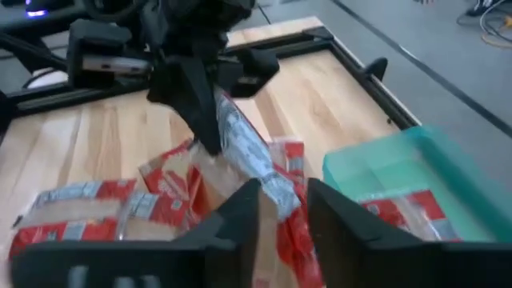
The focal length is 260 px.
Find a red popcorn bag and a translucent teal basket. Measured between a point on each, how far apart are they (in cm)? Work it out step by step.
Red popcorn bag: pixel (84, 230), depth ≈ 35.3 cm
Translucent teal basket: pixel (413, 160), depth ≈ 41.9 cm
Offset across the image ≈ 49.6 cm
Depth offset = 41.9 − 35.3 = 6.6 cm
Straight-line distance = √(offset across the image² + depth offset²) = √(49.6² + 6.6²) = 50.0 cm
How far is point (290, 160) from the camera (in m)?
0.434
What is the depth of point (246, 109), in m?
0.524
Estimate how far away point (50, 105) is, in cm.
53.3
